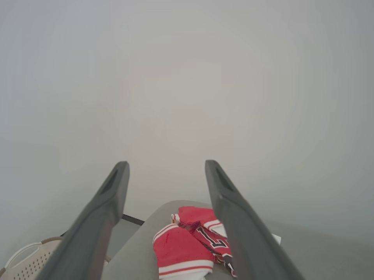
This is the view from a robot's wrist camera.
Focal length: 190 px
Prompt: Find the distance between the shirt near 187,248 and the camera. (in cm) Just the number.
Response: 33.3

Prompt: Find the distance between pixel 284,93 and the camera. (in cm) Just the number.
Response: 57.9

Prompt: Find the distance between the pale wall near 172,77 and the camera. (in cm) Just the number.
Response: 64.4

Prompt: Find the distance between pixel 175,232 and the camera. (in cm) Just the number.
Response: 35.0

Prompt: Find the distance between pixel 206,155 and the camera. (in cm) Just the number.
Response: 68.6

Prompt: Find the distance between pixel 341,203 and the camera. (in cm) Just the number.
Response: 62.3

